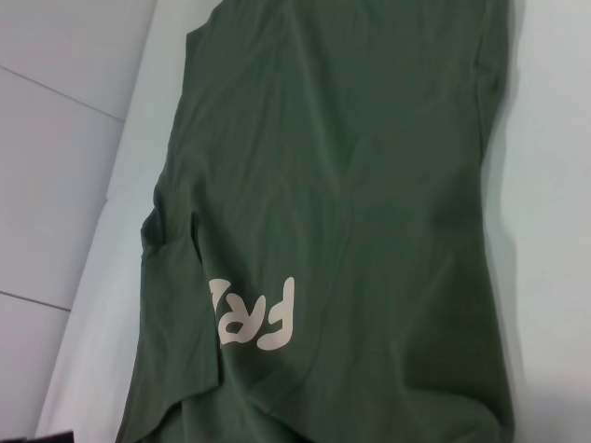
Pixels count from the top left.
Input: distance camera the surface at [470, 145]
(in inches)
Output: 11.2
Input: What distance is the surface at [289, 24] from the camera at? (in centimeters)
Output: 55.1
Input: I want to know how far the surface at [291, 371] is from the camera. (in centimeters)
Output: 33.7
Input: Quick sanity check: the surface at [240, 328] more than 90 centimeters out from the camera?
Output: No.
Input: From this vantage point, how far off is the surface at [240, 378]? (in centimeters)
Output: 35.2
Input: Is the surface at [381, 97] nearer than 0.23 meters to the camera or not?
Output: No.
